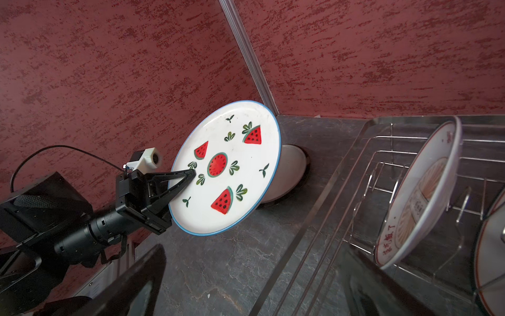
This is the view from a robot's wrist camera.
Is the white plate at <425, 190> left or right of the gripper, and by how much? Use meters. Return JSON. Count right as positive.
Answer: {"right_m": 0.210}
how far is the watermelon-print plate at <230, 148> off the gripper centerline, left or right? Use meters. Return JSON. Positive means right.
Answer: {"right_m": -0.027}
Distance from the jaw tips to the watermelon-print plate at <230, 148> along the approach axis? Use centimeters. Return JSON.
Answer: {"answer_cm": 19.4}
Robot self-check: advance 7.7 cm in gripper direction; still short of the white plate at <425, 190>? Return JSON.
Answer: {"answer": true}
